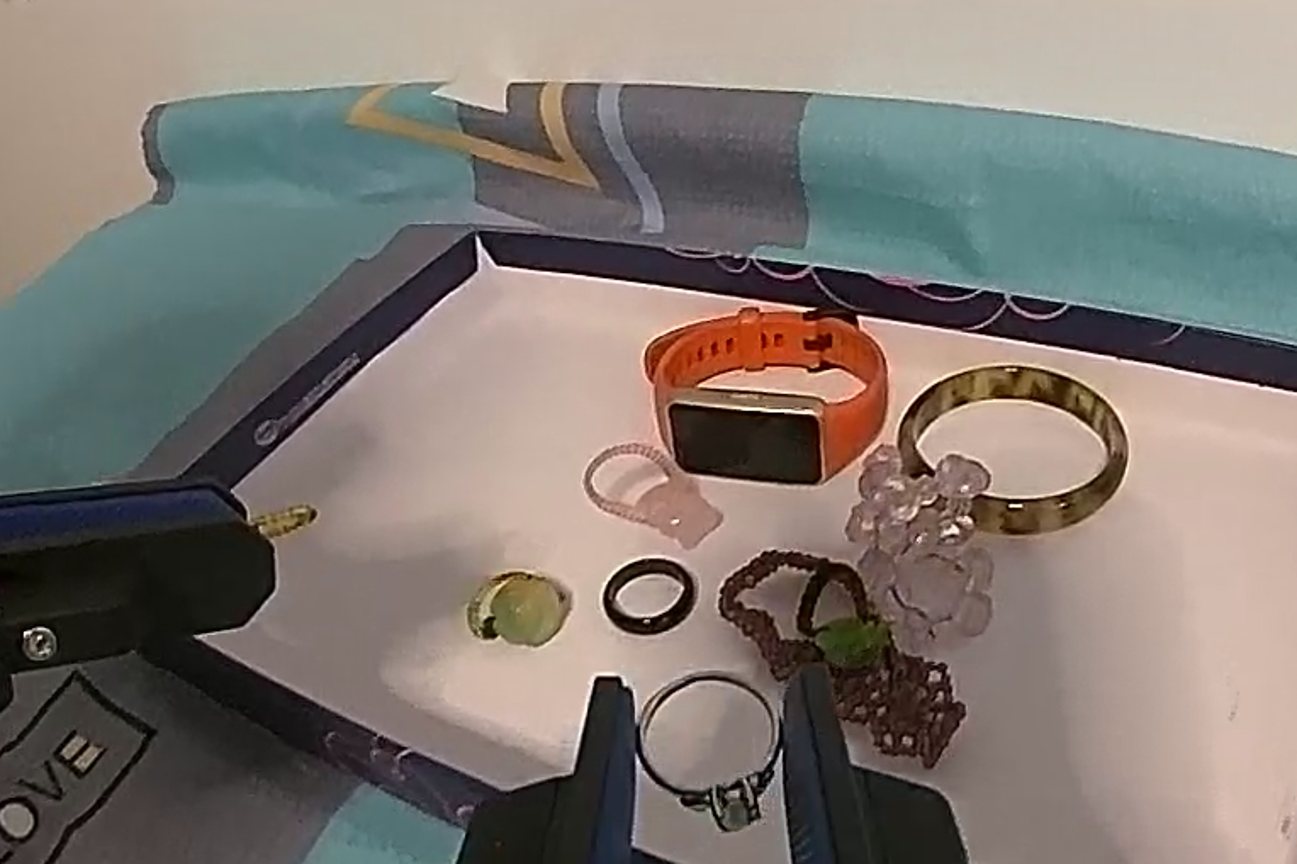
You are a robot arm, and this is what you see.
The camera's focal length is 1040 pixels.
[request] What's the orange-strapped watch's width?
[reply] It measures about 2.5 in.
